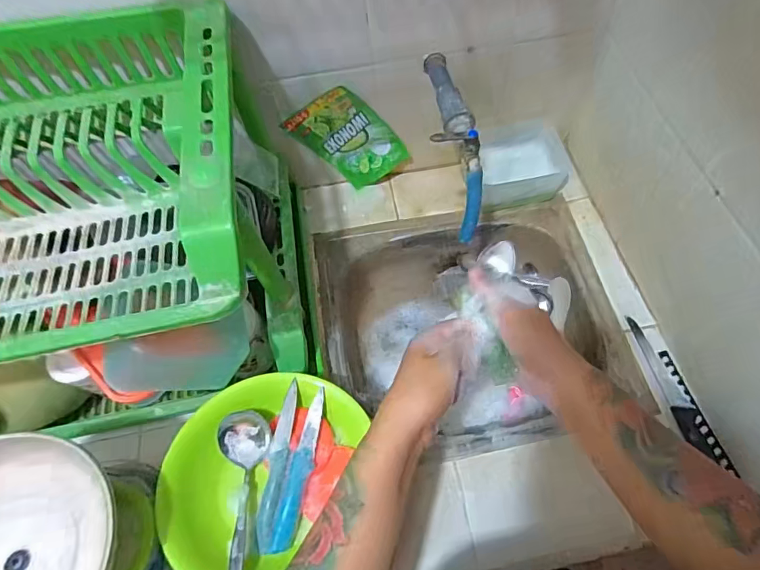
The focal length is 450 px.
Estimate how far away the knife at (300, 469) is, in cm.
50.6
